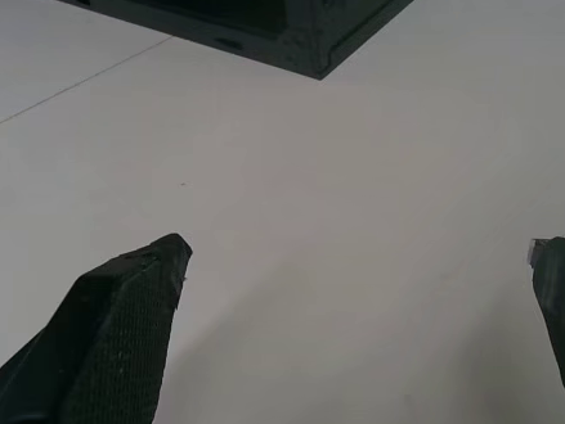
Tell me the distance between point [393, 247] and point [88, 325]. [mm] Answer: about 105 millimetres
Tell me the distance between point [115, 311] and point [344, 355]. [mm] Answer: about 77 millimetres
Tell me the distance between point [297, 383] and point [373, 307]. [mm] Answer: about 31 millimetres
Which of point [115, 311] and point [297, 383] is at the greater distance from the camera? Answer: point [297, 383]
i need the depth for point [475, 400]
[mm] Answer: about 113 millimetres
